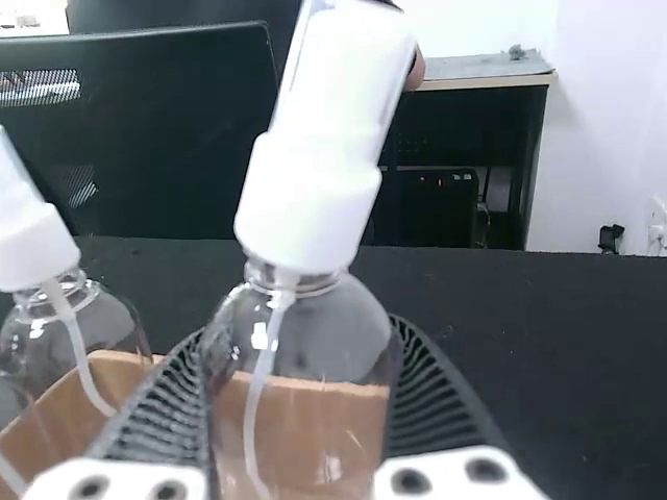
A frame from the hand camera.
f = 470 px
(1) Given the spot at pixel [648, 484] and the spot at pixel [146, 196], return the one farther from the camera. Use a full sentence.
Solution: As for the spot at pixel [648, 484] and the spot at pixel [146, 196], the farther away is the spot at pixel [146, 196].
(2) between the spot at pixel [511, 255] and the spot at pixel [623, 404] which is further from camera
Use a full sentence.
Solution: Out of the spot at pixel [511, 255] and the spot at pixel [623, 404], the one further from the camera is the spot at pixel [511, 255].
(3) Of the two, the spot at pixel [479, 125] and the spot at pixel [194, 411], which is closest to the camera? Use a full sentence.
Solution: In the comparison between the spot at pixel [479, 125] and the spot at pixel [194, 411], the closer to the camera is the spot at pixel [194, 411].
(4) what depth is the spot at pixel [569, 261] at
In cm, please. Use a full sentence.
Solution: Seen from the camera, the spot at pixel [569, 261] lies at a depth of 29 cm.
(5) How far apart are the spot at pixel [146, 196] and the spot at pixel [194, 411] in real space, point to point? In cm, please. Use a full sentence.
Solution: The segment joining the spot at pixel [146, 196] and the spot at pixel [194, 411] has a length of 54 cm.
(6) What distance separates the spot at pixel [648, 484] from the spot at pixel [569, 261]? In cm, please. Use a full sentence.
Solution: In the real scene, the spot at pixel [648, 484] and the spot at pixel [569, 261] are separated by 15 cm, point to point.
